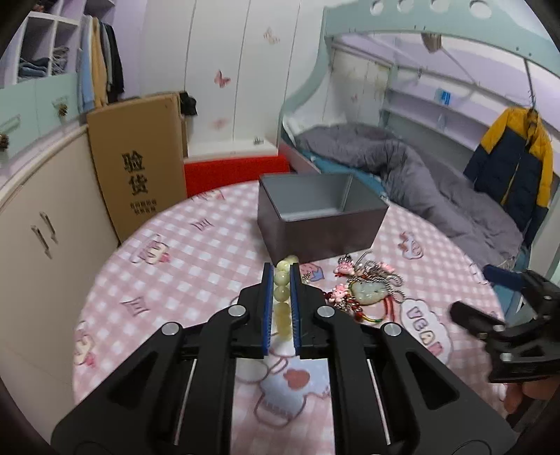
Prompt: Between point (210, 59) and point (152, 329), which is nearer the lens?
Response: point (152, 329)

Prompt: Say how far point (322, 231) is from point (152, 329).
Response: approx. 19.7 centimeters

Prompt: Please compare point (417, 347) and point (294, 54) and say which is nearer to the camera.
Response: point (417, 347)

Prompt: What's the depth of point (363, 311) in this frame?
Response: approx. 19.8 centimeters

Prompt: Pick the farther one: point (322, 231) or point (438, 115).
Response: point (438, 115)

Prompt: Distance from point (210, 59) to point (438, 115)?
Response: approx. 188.1 centimeters

Prompt: How far is point (363, 311) from point (294, 54)?
Response: approx. 178.9 centimeters

